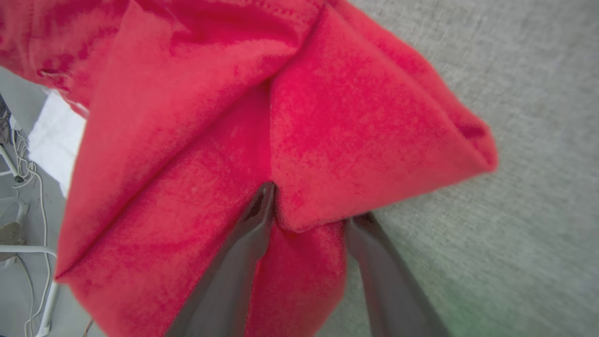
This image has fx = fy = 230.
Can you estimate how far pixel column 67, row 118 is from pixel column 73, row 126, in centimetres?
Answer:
0.7
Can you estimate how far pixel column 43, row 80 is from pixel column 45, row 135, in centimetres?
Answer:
3.0
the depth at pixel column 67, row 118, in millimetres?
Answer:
108
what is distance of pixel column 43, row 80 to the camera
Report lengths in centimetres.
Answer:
11.3
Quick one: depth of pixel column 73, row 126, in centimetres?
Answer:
10.7
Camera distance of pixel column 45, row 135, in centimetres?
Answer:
10.9
